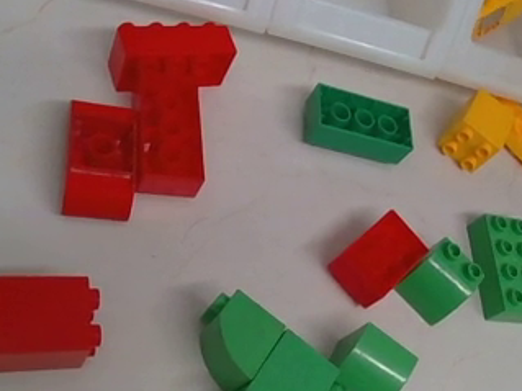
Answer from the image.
[request] Seen from the camera, does reaching the red block at (43, 329) from its right put the hand between the green brick at (347, 123) and the red block at (43, 329)? Answer in JSON.
[reply] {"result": "yes"}
[request] Suppose a robot labels objects in order along a horizontal pass, and the green brick at (347, 123) gets a later label than the red lego at (100, 152). Did it start at the left or right? Answer in JSON.
[reply] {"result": "left"}
[request] Scanning the photo from top to bottom, which of the red block at (43, 329) or the green brick at (347, 123) would you reach last? Answer in JSON.
[reply] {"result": "the red block"}
